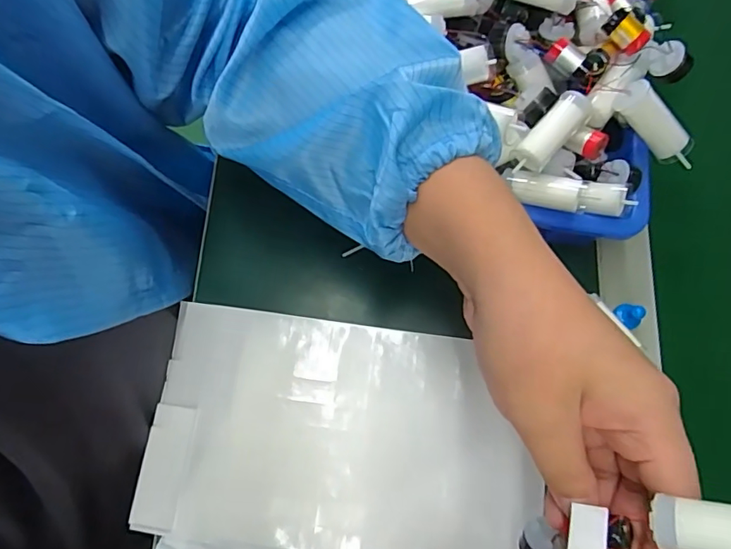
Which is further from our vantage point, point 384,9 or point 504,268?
point 384,9

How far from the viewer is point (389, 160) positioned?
228 mm

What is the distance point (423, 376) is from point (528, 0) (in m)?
0.244

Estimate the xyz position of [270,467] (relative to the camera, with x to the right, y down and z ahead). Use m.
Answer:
(-0.062, 0.126, 0.331)

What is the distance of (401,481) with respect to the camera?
1.062ft

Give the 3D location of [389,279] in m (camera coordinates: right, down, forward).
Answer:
(0.017, 0.003, 0.367)

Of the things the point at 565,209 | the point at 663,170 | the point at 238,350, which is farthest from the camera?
the point at 663,170

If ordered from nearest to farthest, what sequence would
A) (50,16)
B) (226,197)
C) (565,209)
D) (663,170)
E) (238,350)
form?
(50,16) → (565,209) → (238,350) → (226,197) → (663,170)

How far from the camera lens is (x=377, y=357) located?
35.2 centimetres

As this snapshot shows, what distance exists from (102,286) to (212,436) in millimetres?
133

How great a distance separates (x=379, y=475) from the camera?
327mm

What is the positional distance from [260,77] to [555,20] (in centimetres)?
18.9

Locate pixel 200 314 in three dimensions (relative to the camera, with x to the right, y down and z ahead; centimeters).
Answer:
(-11.8, 2.9, 36.3)

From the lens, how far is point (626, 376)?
206 mm

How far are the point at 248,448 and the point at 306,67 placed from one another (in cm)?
23.7

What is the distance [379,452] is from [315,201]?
0.548 ft

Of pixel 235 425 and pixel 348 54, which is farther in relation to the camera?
pixel 235 425

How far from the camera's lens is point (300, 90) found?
26.5 centimetres

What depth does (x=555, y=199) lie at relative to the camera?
1.025 feet

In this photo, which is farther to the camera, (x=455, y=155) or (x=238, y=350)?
(x=238, y=350)

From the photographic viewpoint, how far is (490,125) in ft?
0.846

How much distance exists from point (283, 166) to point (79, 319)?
0.129m

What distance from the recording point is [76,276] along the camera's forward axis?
23.6 cm
